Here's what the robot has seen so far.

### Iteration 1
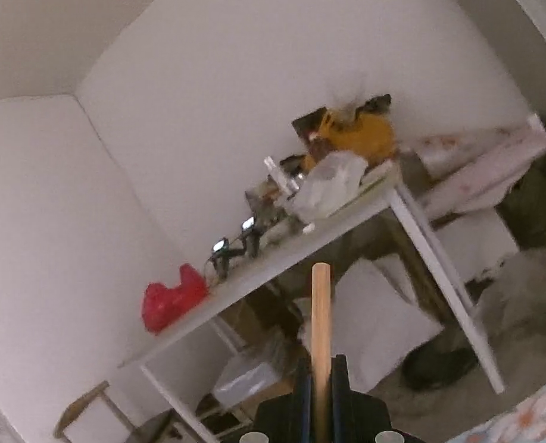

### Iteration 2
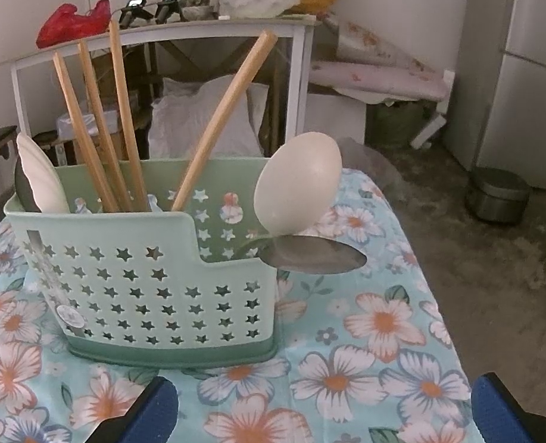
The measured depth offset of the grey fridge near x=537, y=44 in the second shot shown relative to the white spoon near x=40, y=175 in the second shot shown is four feet.
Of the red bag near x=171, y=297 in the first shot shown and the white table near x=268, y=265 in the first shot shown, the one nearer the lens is the white table.
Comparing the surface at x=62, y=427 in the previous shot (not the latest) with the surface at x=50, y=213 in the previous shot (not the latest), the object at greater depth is the surface at x=50, y=213 in the previous shot (not the latest).
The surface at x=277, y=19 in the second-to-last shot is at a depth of six feet.
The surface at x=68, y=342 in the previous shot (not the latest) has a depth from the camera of five feet.
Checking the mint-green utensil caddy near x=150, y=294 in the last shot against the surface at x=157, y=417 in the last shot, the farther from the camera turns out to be the mint-green utensil caddy near x=150, y=294 in the last shot.
